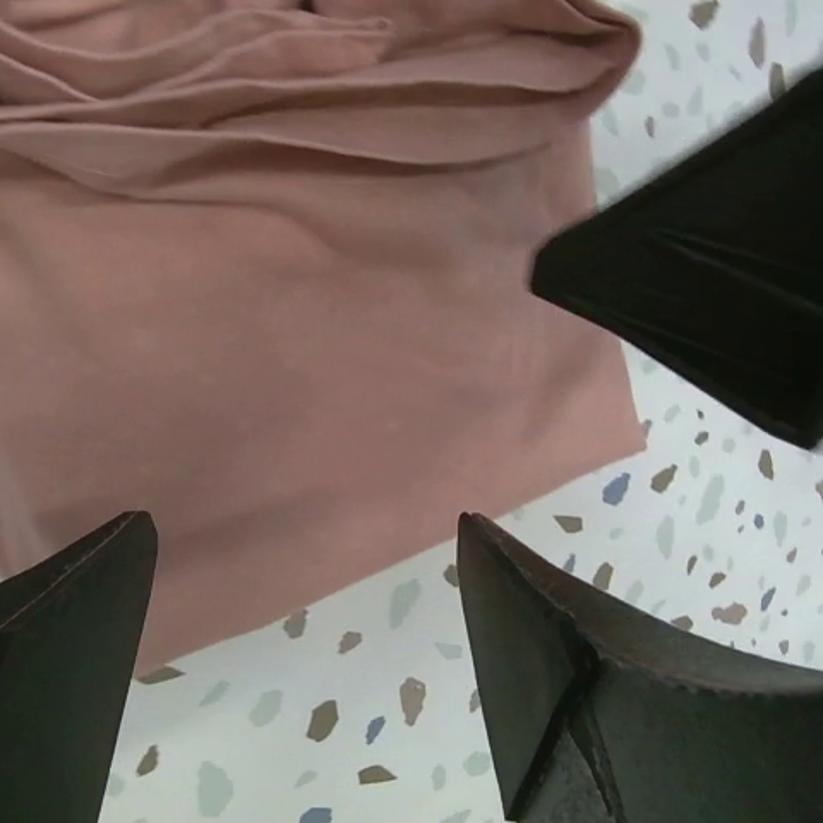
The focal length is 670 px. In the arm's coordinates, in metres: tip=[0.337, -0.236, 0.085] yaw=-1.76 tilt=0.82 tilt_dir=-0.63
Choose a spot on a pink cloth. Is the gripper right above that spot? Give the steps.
Pink cloth: at (201, 247)
Where the gripper would land: (224, 475)
Offset right in the picture ~ -0.007 m
Offset up in the picture ~ 0.067 m
Picture right, in the arm's axes = (cos(yaw), sin(yaw)) = (cos(-1.76), sin(-1.76)) = (-0.188, -0.982)
Picture up, in the arm's axes = (-sin(yaw), cos(yaw)) = (0.982, -0.188)
Move = offset right * picture right + offset up * picture up = -0.007 * (-0.188, -0.982) + 0.067 * (0.982, -0.188) = (0.067, -0.006) m
Target = tip + move = (0.337, -0.236) + (0.067, -0.006) = (0.404, -0.242) m
Distance to move = sqrt(0.067**2 + (-0.006)**2) = 0.067 m
Lined up (within 0.02 m)? 0.067 >= 0.02, so no
